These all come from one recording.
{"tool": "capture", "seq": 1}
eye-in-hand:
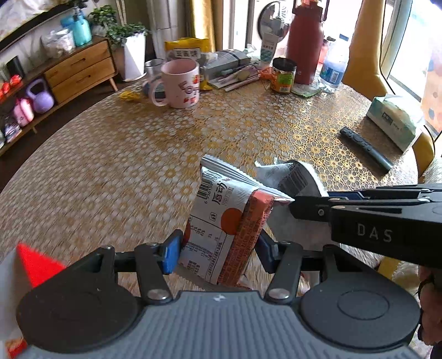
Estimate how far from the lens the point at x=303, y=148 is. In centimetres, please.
~38.9 centimeters
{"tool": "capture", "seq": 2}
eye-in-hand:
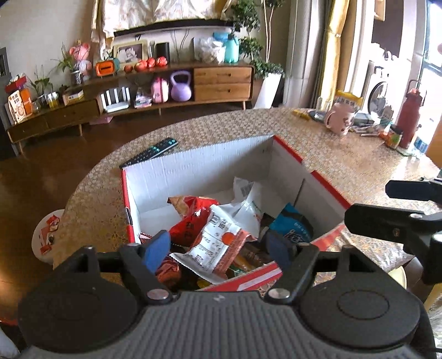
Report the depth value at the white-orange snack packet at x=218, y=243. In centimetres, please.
~24.7 centimeters
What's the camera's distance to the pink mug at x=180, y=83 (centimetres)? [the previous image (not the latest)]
~39.5 centimeters
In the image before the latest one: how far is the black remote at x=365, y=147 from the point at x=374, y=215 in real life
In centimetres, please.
~39.7 centimeters
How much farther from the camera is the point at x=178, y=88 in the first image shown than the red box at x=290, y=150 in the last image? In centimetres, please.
6.0 centimeters
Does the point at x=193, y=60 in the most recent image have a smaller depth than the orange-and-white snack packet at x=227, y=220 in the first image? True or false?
false
